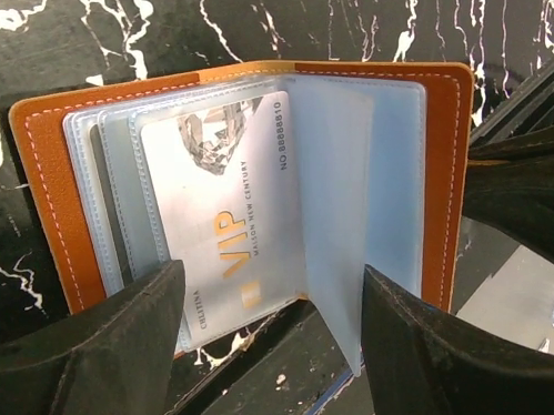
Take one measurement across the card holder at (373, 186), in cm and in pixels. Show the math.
Actual size: about 12.5 cm
Edges: (40, 212), (457, 218)
Apparent size = sqrt((457 - 40)^2 + (218 - 212)^2) = 417 px
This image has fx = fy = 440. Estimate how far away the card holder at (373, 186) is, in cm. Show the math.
Distance from the camera = focal length * actual size / apparent size = 440 * 12.5 / 417 = 13.2 cm
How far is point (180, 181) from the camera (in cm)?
13.7
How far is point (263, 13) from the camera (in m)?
0.16
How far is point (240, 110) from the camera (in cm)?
14.2
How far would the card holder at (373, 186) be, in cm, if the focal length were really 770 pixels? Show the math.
Distance from the camera = focal length * actual size / apparent size = 770 * 12.5 / 417 = 23.1 cm
